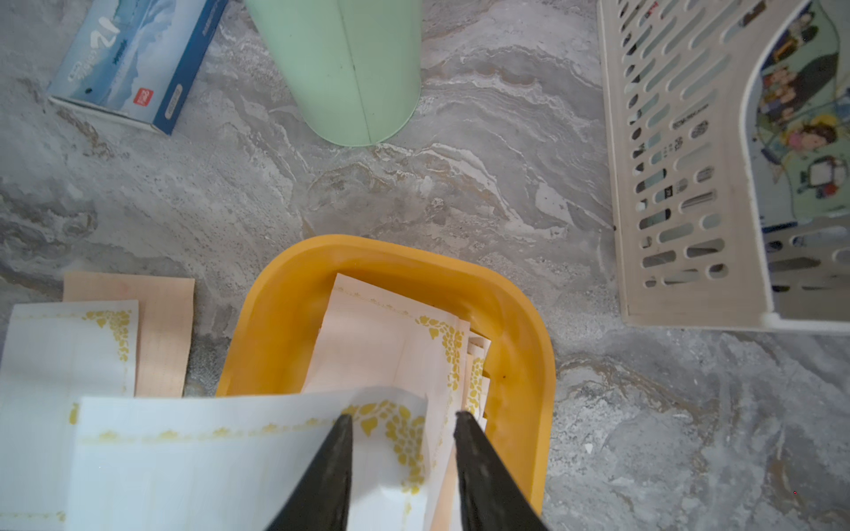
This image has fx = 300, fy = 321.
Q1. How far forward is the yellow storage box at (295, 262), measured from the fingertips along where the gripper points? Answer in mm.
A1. Approximately 88 mm.

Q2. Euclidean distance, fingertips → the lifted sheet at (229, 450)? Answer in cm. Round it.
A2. Approximately 5 cm.

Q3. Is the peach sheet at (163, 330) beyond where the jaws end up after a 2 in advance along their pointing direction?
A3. Yes.

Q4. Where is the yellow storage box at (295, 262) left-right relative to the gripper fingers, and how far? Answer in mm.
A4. 66 mm left.

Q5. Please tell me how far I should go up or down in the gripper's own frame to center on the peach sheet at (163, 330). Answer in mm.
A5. 54 mm down.

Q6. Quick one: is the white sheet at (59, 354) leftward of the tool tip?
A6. Yes.

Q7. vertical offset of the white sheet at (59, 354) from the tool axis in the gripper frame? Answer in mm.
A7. 69 mm down.

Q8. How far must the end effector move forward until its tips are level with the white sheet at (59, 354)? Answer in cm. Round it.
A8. Approximately 10 cm.

